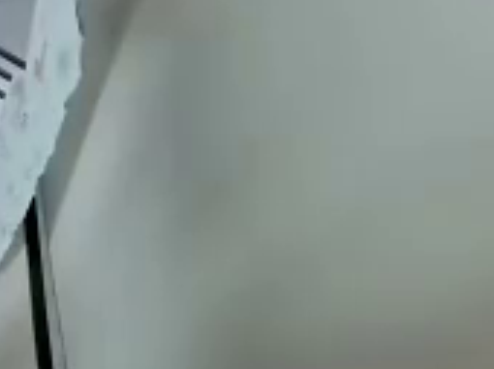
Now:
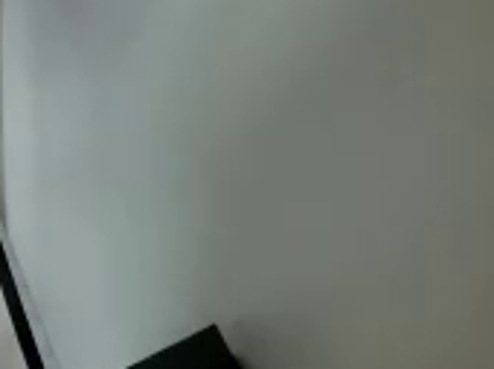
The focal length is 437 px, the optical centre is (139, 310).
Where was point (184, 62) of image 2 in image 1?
[295, 238]
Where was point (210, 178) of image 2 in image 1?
[289, 330]
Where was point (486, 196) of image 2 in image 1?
out of view
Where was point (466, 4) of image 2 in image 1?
out of view
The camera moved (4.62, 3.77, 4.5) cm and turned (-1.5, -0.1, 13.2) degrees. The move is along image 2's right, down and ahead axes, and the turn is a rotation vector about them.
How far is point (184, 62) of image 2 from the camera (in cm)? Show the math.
Same point in image 1: (295, 238)
Lens distortion: too large to triangulate
Depth ≈ 15.0 cm
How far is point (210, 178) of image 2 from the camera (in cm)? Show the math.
Same point in image 1: (289, 330)
Lens distortion: small
With the camera's turn undone = (289, 330) rotated by (1.5, 0.1, -13.2) degrees = (289, 284)
Shift in y = 284 - 178 = 106 px
Pixels from centre = 284 - 310 = -26 px
Depth = (focal length * move down - pixels from centre * move ahead) / shift = (437 * 3.77 - (-26) * 4.5) / 106 = (1647.49 - (-117)) / 106 = 1764.49 / 106 = 16.6 cm
